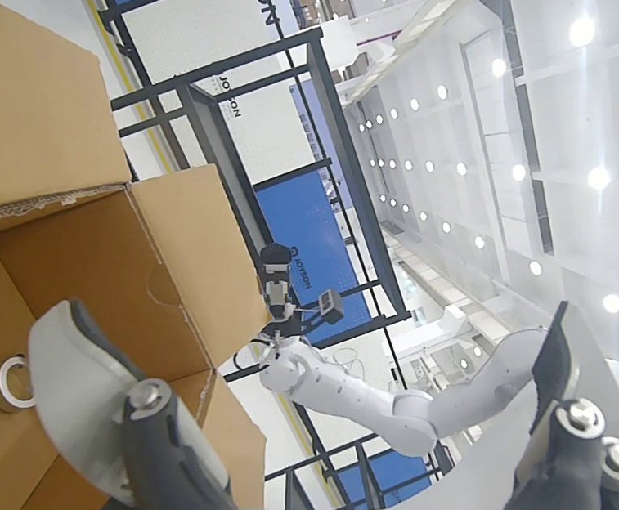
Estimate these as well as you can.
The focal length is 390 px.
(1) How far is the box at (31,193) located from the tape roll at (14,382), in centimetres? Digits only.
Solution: 22.4
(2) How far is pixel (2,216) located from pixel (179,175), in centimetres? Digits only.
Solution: 23.6
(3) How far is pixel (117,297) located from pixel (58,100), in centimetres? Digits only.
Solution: 21.6
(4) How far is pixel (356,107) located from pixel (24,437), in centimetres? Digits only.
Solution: 836.9
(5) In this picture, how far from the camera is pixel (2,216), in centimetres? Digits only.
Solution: 25.7
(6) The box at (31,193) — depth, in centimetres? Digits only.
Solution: 26.0
